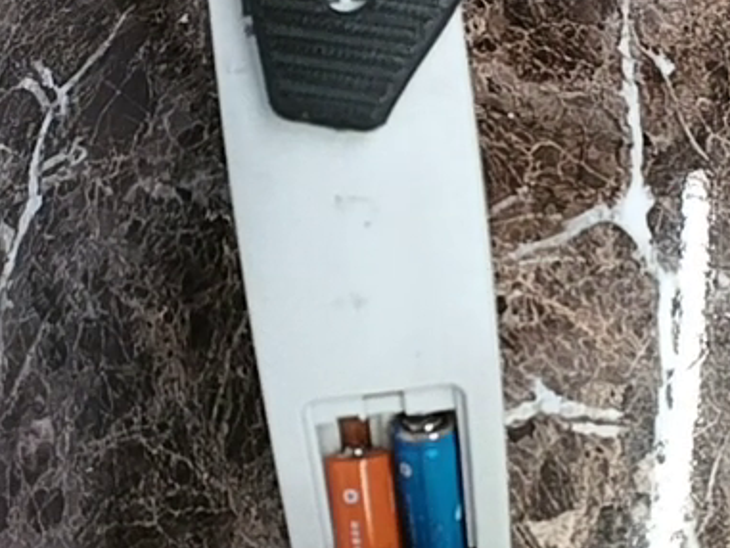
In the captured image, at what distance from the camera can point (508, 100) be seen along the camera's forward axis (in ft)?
0.701

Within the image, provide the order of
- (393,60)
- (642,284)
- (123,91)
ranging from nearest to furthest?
1. (393,60)
2. (642,284)
3. (123,91)

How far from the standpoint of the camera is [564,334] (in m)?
0.197

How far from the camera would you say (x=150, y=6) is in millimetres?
240

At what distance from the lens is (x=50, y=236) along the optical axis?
225 mm

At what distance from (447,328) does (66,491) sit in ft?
0.580

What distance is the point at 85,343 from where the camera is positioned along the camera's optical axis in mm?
216

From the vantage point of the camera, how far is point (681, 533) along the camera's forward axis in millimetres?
180

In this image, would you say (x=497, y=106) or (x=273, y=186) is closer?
(x=273, y=186)

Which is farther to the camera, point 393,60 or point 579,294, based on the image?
point 579,294

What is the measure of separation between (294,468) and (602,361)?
129 mm

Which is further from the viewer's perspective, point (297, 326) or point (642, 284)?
point (642, 284)

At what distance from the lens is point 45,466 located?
209 millimetres

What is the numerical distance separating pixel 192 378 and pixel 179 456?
0.087 feet

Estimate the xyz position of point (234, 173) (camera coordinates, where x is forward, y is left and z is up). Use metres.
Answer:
(0.088, 0.018, 0.014)

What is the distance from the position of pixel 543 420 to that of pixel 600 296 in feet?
0.140

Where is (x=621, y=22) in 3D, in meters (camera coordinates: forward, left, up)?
(0.214, -0.093, 0.091)

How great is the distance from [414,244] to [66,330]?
172 millimetres

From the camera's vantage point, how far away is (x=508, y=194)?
20.8 cm

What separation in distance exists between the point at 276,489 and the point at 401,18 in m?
0.160

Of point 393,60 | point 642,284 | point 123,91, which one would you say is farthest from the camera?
point 123,91

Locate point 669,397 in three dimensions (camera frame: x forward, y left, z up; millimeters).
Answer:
(189, -95, -39)

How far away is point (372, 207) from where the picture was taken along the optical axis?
8.8cm
